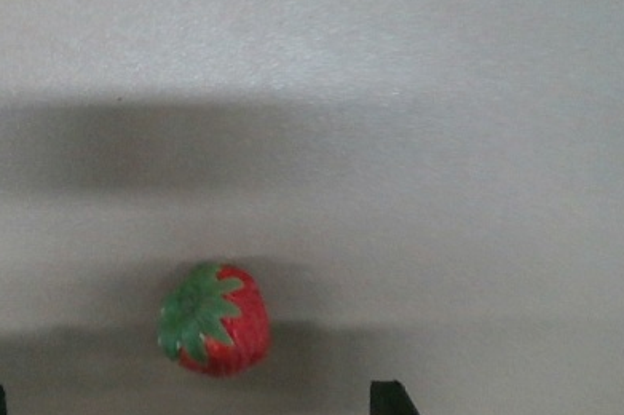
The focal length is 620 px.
In the wrist camera view, aligning the jaws with the strawberry takes a move of 0.3 in to the right and 0.6 in up.
